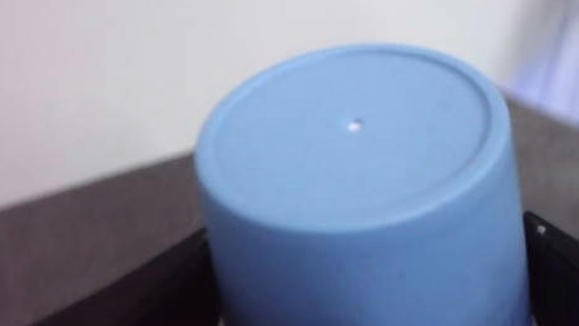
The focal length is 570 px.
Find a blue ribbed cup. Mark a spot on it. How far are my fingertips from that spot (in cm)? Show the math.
Where the fingertips would meet: pixel (375, 233), depth ≈ 13.3 cm
Blue ribbed cup: pixel (356, 168), depth ≈ 9.0 cm
Ahead = object depth − fingertip depth = 9.0 − 13.3 = -4.3 cm
Right of the fingertips ≈ -0.3 cm
Down from the fingertips ≈ -1.9 cm
Straight-line distance = √(ahead² + right² + down²) = √((-4.3)² + (-0.3)² + (-1.9)²) = 4.7 cm
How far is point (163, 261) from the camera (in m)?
0.105
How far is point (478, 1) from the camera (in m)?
0.957
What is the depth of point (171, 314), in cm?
9.9
